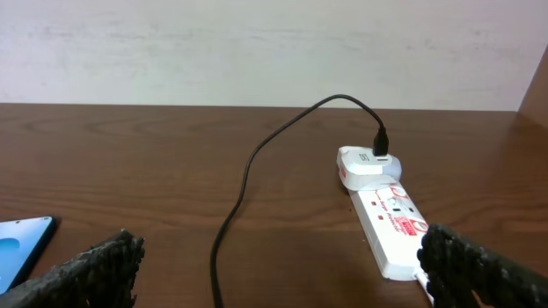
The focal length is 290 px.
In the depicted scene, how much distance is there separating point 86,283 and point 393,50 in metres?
0.618

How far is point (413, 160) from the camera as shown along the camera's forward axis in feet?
1.489

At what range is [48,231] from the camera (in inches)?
11.97

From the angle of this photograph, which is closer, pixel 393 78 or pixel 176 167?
pixel 176 167

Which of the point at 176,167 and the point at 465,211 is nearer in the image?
the point at 465,211

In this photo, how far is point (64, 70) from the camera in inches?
22.40

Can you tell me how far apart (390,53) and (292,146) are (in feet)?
0.953

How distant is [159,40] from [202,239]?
415 millimetres

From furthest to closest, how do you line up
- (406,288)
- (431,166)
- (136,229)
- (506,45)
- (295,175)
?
(506,45), (431,166), (295,175), (136,229), (406,288)

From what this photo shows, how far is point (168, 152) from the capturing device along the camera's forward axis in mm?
454

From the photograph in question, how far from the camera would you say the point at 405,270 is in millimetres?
264

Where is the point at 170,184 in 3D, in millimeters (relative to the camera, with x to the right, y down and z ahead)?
(-141, 41, 386)

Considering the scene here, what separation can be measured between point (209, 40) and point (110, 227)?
1.252 feet

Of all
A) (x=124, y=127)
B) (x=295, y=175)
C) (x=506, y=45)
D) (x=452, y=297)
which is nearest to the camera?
(x=452, y=297)

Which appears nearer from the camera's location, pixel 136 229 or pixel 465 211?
pixel 136 229

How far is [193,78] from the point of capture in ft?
1.914

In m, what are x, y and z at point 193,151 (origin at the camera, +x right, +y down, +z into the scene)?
(-0.129, -0.004, 0.458)

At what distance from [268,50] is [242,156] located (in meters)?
0.236

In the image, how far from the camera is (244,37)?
544 millimetres

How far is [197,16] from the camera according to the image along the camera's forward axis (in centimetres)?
52.3

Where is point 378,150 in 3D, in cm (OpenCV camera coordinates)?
(12.7, -0.5, 34.6)

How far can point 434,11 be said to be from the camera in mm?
528

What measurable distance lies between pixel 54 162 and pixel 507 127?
813 mm
